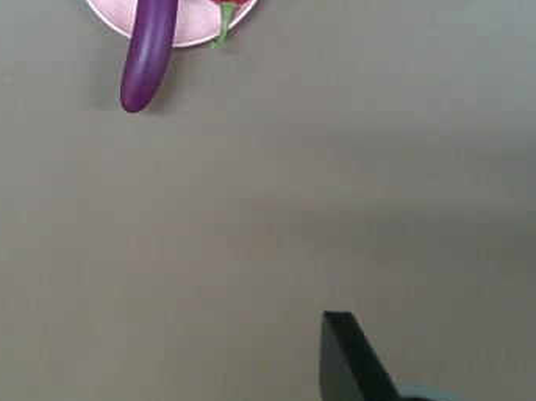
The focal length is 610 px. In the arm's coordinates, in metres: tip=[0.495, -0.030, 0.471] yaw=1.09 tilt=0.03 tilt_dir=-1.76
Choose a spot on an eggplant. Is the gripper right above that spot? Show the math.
Eggplant: at (150, 47)
Where the gripper would land: (186, 132)
Gap right in the picture ≈ -0.029 m
Gap up in the picture ≈ 0.088 m
Picture right, in the arm's axes = (cos(yaw), sin(yaw)) = (cos(1.09), sin(1.09)) = (0.462, 0.887)
Picture up, in the arm's axes = (-sin(yaw), cos(yaw)) = (-0.887, 0.462)
Move = gap right × picture right + gap up × picture up = -0.029 × (0.462, 0.887) + 0.088 × (-0.887, 0.462) = (-0.091, 0.015) m
Target = tip + move = (0.495, -0.030) + (-0.091, 0.015) = (0.404, -0.015) m
Length of the move = √((-0.091)² + 0.015²) = 0.092 m
Lined up (within 0.02 m)? 0.092 ≥ 0.02, so no
